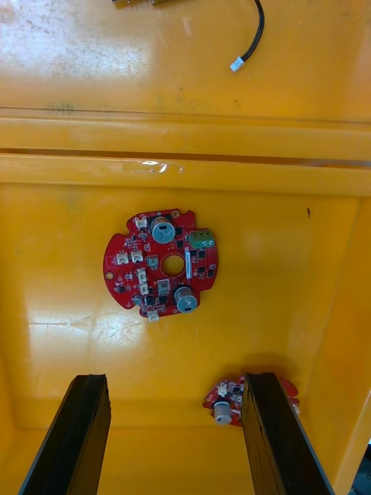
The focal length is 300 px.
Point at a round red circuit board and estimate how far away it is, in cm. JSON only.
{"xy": [135, 267], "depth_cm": 23.5}
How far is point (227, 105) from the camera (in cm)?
20.8
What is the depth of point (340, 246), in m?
0.250
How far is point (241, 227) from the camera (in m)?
0.241
